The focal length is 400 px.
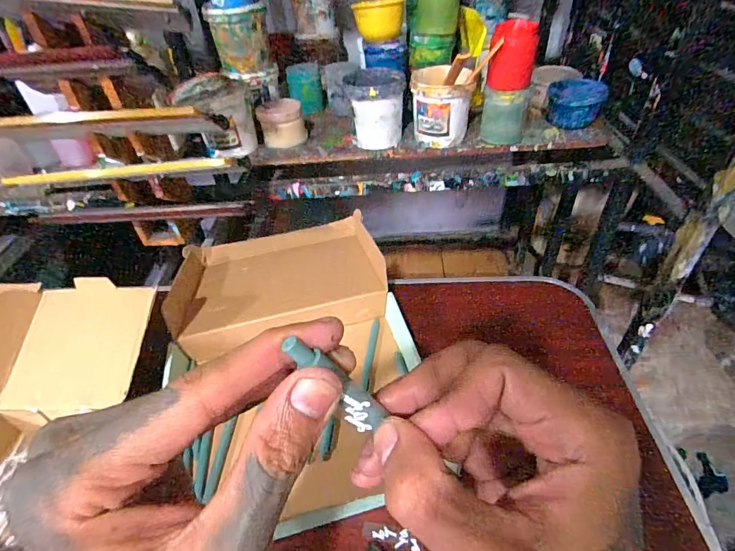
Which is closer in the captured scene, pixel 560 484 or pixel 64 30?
pixel 560 484

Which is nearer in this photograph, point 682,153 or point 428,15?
point 682,153

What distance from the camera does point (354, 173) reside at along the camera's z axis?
0.780 meters

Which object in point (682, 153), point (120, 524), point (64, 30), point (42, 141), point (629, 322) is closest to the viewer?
point (120, 524)

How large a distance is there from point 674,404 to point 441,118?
681 millimetres

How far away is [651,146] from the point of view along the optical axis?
69.3 centimetres

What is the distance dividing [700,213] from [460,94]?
428 mm

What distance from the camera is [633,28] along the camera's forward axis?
72.9 centimetres

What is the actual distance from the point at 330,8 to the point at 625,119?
74.4 centimetres

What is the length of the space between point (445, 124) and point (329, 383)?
2.414 feet

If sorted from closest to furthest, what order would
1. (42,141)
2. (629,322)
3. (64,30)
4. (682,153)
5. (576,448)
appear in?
(576,448) < (64,30) < (682,153) < (629,322) < (42,141)

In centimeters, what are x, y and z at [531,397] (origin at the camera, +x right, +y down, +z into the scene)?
(5.8, 4.3, 14.2)

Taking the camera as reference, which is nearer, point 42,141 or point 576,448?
point 576,448

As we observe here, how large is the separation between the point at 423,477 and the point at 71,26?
0.697m

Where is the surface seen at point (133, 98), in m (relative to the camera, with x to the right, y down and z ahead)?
(-0.353, -0.267, 0.615)

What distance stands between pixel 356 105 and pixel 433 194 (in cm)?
22.7

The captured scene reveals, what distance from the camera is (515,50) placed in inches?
28.02

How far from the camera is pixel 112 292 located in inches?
21.08

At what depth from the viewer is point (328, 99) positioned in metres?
0.948

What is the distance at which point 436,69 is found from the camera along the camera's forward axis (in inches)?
31.10

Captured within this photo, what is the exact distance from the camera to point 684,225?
0.615 m

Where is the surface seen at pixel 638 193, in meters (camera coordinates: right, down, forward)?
(0.491, -0.149, 0.729)

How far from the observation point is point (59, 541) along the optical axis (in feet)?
0.359
